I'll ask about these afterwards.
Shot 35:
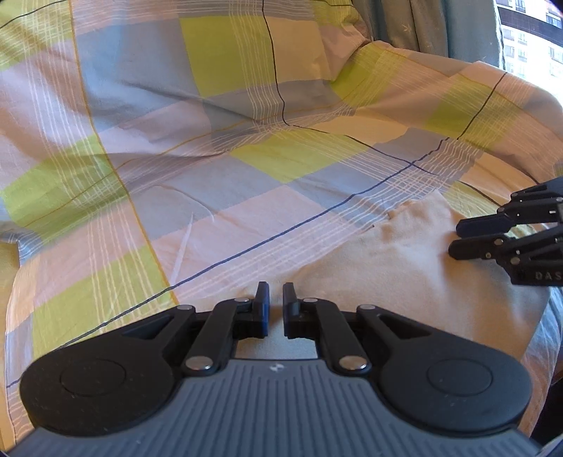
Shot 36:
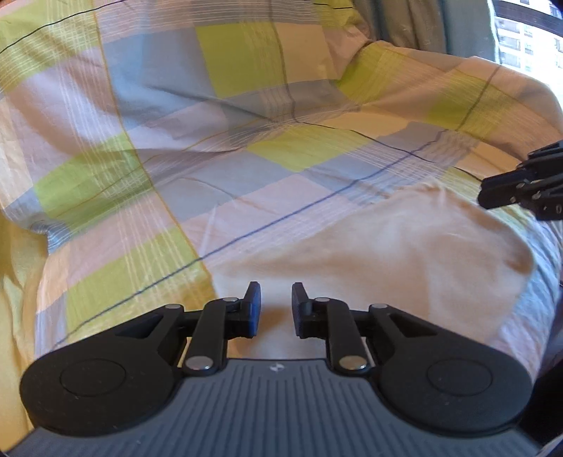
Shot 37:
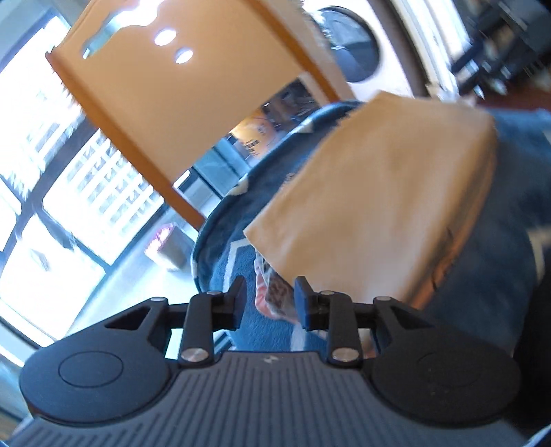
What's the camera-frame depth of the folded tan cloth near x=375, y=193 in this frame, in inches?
Along the camera's viewing axis, the folded tan cloth near x=375, y=193 is 7.8 inches out.
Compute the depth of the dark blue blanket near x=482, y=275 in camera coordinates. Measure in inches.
The dark blue blanket near x=482, y=275 is at a depth of 5.4 inches.
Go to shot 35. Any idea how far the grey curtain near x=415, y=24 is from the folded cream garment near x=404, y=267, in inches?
The grey curtain near x=415, y=24 and the folded cream garment near x=404, y=267 sit about 23.7 inches from each other.
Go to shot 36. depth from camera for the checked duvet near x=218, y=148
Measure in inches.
From where the picture was taken, the checked duvet near x=218, y=148 is about 17.2 inches away.
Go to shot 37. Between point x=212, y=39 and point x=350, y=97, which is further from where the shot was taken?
Of point x=350, y=97 and point x=212, y=39, the more remote from the camera is point x=350, y=97.
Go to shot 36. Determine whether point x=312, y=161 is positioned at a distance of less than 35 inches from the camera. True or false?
true
